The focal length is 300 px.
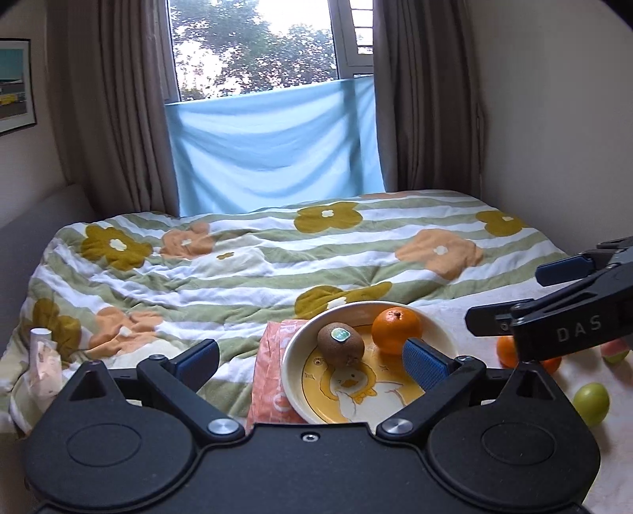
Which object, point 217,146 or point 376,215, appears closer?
point 376,215

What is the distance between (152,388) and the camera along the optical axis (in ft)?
0.257

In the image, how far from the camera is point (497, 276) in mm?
740

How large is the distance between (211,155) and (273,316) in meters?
1.097

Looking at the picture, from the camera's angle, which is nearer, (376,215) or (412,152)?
(376,215)

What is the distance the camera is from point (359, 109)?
1381 millimetres

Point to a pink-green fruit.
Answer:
(615, 352)

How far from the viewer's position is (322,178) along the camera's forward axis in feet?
5.102

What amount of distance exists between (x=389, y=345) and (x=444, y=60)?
1.519m

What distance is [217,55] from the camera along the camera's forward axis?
3.832 feet

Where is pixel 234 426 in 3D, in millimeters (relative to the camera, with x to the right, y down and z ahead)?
(-18, 37, 63)

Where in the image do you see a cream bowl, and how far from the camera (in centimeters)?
(295, 348), 34.0 centimeters

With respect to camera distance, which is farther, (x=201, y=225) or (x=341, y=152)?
(x=341, y=152)

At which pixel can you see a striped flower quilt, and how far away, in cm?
(245, 256), 97.6 cm

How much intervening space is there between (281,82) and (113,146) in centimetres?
92.0

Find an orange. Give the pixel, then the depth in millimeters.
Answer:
[397,330], 319 millimeters

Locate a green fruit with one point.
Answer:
(592, 403)

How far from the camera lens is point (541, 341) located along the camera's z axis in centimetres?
10.6

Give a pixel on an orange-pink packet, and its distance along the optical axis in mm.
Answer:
(273, 380), 326 mm

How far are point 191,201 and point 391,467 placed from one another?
5.589 feet

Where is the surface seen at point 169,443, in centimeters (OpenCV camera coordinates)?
(-3.1, 3.7, 5.2)

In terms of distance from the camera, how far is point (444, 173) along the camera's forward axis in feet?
4.679

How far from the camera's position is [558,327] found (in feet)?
0.326
